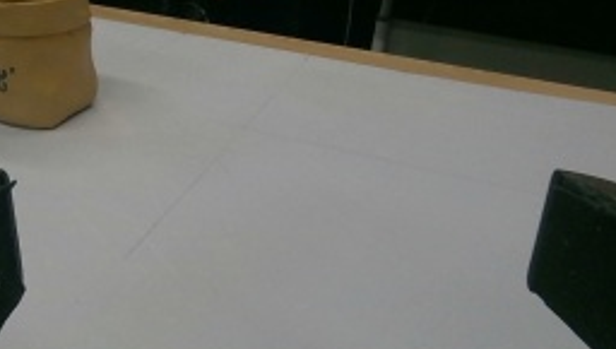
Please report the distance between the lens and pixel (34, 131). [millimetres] Approx. 294 millimetres.
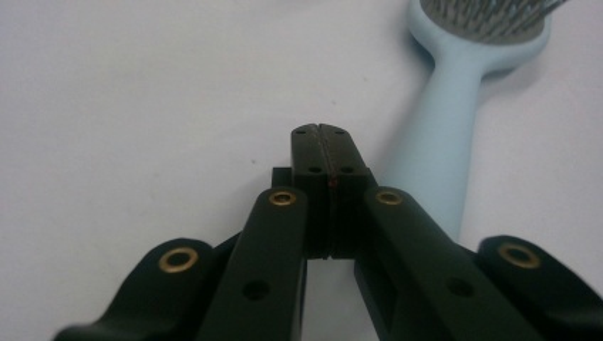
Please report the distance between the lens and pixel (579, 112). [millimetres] Approx. 148 millimetres.
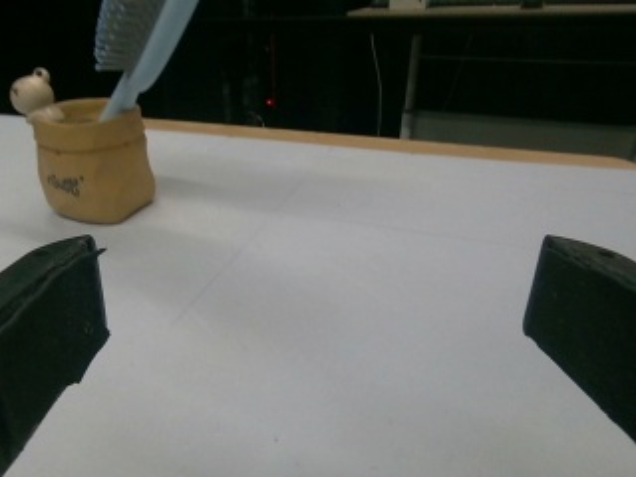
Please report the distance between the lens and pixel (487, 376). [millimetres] Approx. 191 millimetres.
